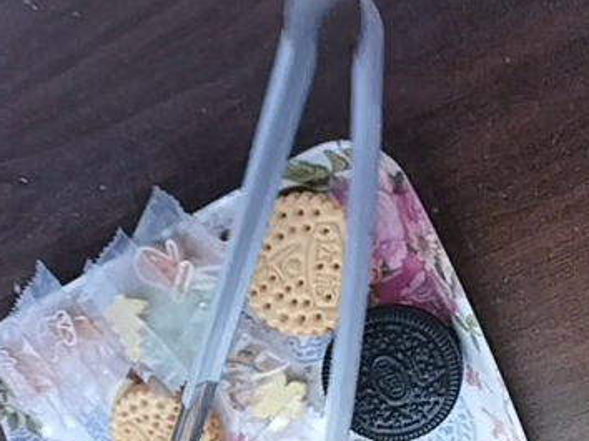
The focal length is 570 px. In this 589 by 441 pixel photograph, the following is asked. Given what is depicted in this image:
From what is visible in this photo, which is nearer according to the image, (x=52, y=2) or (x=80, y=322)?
(x=80, y=322)

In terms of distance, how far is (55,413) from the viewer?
23.2 centimetres

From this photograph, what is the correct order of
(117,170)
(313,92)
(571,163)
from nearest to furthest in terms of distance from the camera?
1. (571,163)
2. (313,92)
3. (117,170)

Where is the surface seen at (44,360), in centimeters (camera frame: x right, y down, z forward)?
(-10.6, 6.2, 22.2)

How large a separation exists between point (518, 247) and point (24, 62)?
23.6cm

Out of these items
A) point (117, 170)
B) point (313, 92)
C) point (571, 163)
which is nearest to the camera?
point (571, 163)

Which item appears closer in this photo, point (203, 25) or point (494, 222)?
point (494, 222)

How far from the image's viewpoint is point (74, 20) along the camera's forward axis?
0.782ft

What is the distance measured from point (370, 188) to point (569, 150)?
0.070 metres

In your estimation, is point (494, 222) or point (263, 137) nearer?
point (494, 222)

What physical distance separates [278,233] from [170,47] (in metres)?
0.093

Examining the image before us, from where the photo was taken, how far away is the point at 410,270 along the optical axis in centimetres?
18.4

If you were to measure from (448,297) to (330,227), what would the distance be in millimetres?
45

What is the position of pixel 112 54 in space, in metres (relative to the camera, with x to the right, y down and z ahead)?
(-0.079, -0.073, 0.230)

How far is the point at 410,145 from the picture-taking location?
191mm

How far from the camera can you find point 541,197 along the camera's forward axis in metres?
0.176

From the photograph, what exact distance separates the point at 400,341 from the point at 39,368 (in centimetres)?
15.5

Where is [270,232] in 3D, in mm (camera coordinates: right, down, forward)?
(-8, 4, 192)

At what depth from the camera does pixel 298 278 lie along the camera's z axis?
190 mm

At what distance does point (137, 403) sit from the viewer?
20.5 cm

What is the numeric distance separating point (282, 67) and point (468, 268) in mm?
99

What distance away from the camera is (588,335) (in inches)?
6.72

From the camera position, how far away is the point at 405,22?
7.49 inches
